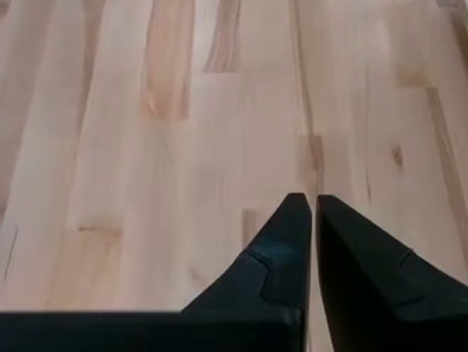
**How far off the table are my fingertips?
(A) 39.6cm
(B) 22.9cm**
(B)

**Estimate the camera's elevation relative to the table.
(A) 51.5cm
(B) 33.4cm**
(B)

